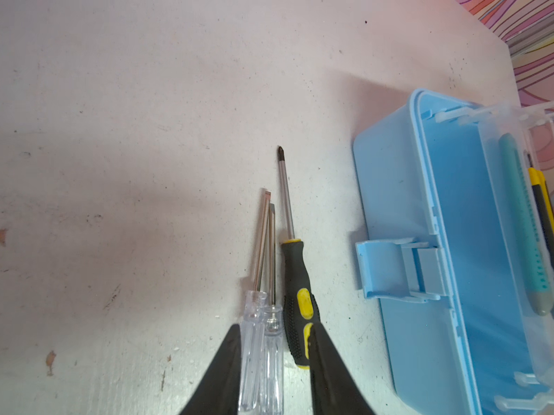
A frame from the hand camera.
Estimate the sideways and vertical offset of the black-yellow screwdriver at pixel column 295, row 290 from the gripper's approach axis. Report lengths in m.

Right: 0.017 m, down: 0.040 m

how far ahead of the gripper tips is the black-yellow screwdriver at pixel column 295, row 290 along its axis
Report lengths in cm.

Approx. 6.6 cm

